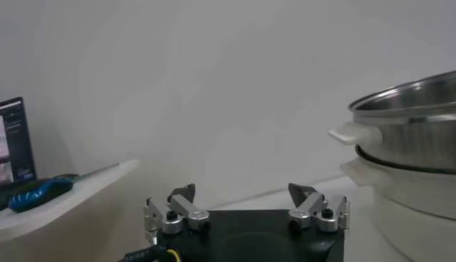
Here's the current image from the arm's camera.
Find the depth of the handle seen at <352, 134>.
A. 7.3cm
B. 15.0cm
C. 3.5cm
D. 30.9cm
D
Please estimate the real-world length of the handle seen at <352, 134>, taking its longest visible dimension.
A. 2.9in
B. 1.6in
A
